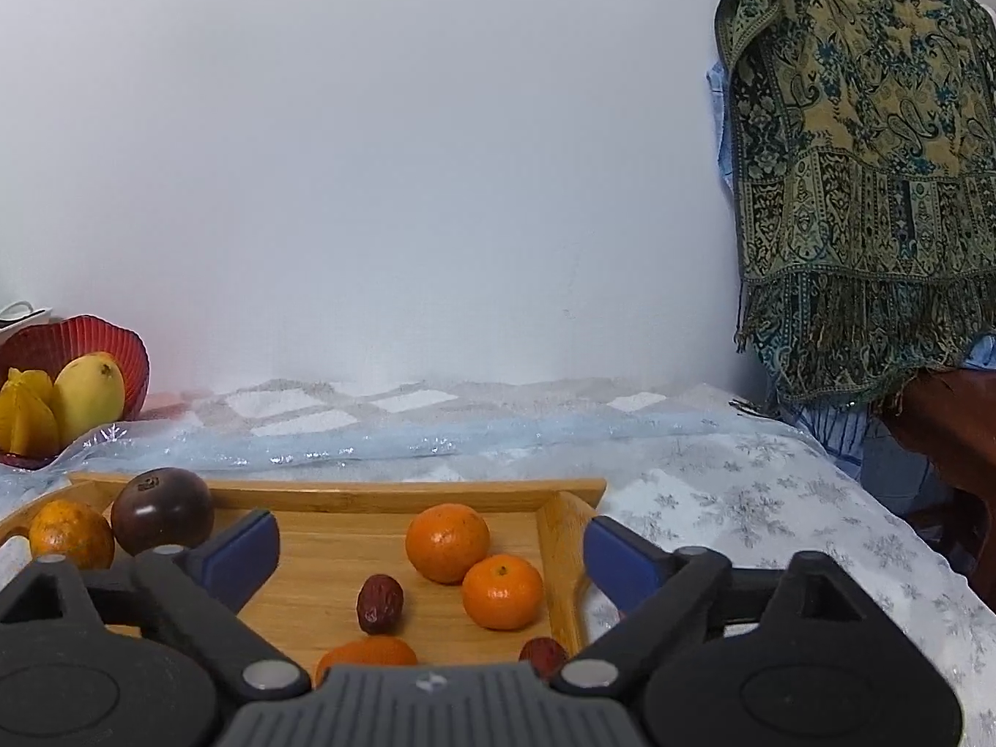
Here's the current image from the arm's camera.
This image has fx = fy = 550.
gripper aperture needed for the smaller tangerine near (502, 592)? I need it in mm.
37
Please compare the smaller tangerine near (502, 592) and the red bowl near (46, 347) and say which is nearer to the camera.
smaller tangerine
Depth estimate for the wooden tray near (339, 532), please. I need it in mm.
316
